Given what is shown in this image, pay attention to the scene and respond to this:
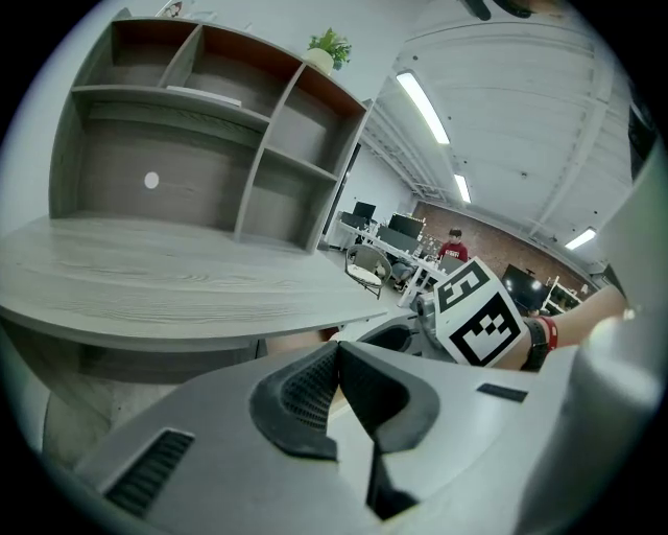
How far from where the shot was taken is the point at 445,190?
341.8cm

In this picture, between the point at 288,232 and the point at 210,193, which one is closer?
the point at 210,193

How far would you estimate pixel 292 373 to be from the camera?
0.202 ft

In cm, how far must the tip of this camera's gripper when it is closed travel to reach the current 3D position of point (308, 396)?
5.0

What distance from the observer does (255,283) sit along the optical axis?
0.870 feet

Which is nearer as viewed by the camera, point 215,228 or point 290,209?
point 215,228

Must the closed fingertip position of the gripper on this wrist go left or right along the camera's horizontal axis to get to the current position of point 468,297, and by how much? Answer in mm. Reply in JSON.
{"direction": "right", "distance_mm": 99}

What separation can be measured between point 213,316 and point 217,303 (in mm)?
25

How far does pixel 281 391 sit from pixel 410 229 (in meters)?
2.619

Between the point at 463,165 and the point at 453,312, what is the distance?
3.853 metres

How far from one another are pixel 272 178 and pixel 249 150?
0.115 metres

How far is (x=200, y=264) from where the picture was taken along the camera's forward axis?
0.240 metres

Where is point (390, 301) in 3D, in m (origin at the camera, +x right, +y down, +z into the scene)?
(0.880, 0.542, 2.310)

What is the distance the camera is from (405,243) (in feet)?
7.484

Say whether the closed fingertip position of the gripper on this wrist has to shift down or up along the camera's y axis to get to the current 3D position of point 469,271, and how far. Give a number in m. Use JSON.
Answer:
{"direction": "up", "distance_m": 0.049}

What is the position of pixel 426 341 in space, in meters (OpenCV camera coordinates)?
(0.095, 0.077, 0.138)

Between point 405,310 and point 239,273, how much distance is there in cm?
238.7

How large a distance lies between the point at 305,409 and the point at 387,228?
2.765 meters

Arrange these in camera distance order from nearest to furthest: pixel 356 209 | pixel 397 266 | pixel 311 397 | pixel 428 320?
pixel 311 397, pixel 428 320, pixel 397 266, pixel 356 209

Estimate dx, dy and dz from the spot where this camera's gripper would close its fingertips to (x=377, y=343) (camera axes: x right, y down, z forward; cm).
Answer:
(5.2, 5.2, 8.9)

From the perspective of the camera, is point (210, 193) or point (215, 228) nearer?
point (210, 193)

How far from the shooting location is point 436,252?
216.0 cm

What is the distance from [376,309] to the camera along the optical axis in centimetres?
35.0

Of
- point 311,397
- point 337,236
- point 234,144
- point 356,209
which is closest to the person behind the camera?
point 311,397

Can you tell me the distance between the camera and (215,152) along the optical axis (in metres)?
0.334

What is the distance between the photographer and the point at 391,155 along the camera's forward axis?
3171mm

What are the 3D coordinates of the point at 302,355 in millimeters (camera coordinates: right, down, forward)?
(-18, 50, 80)
